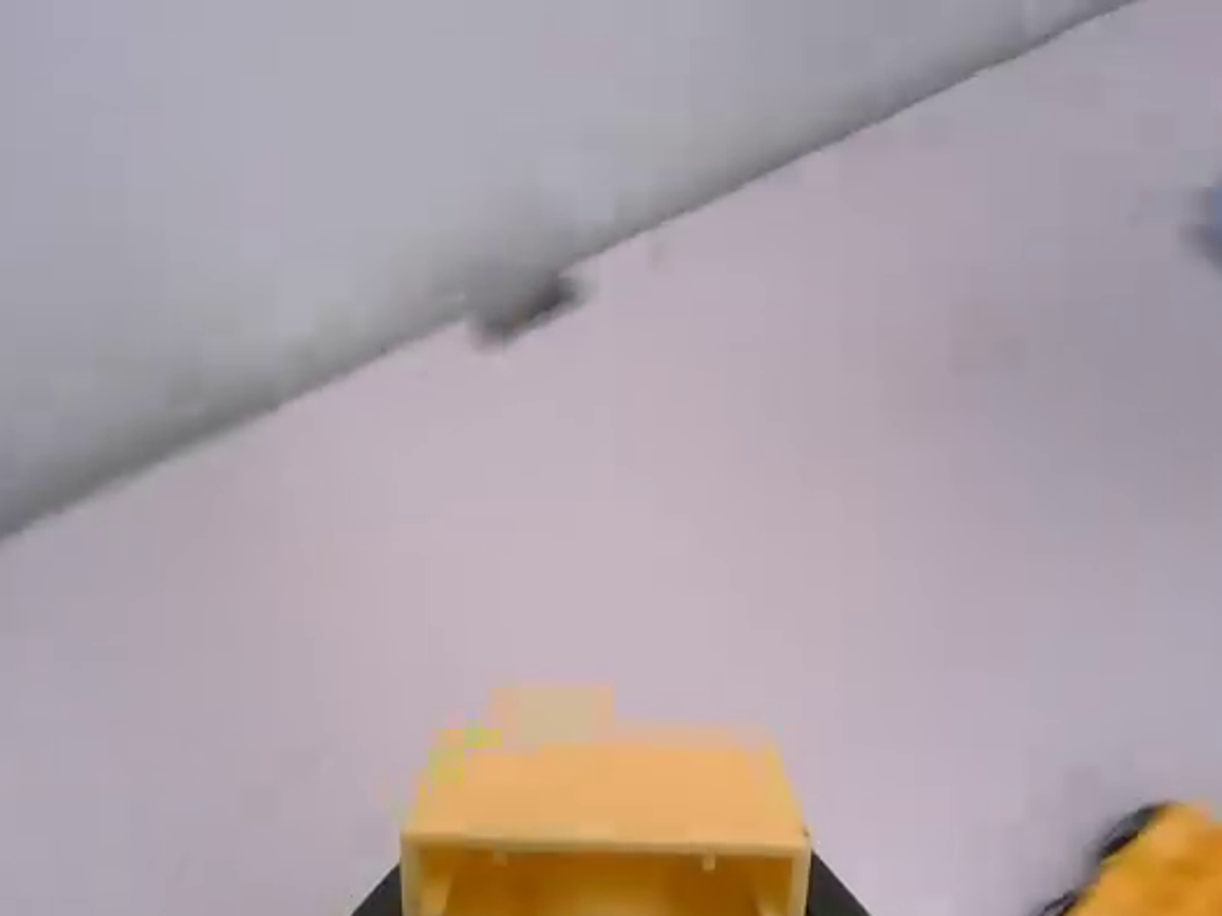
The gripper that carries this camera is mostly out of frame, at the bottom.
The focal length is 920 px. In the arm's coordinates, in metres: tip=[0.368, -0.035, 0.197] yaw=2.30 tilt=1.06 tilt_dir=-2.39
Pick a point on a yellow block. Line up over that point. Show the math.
Yellow block: at (606, 807)
Going straight down, the gripper lands at: (601, 900)
Gap right in the image ≈ 0.001 m
Gap up in the image ≈ 0.000 m
Image right, in the arm's axes = (cos(yaw), sin(yaw)) = (cos(2.30), sin(2.30)) = (-0.666, 0.746)
Image up, in the arm's axes = (-sin(yaw), cos(yaw)) = (-0.746, -0.666)
Move = gap right × image right + gap up × image up = 0.001 × (-0.666, 0.746) + 0.000 × (-0.746, -0.666) = (-0.001, 0.001) m
New position = tip + move = (0.368, -0.035) + (-0.001, 0.001) = (0.367, -0.034) m
Length of the move = √((-0.001)² + 0.001²) = 0.001 m
Lined up before the move (within 0.02 m)? 0.001 < 0.02, so yes
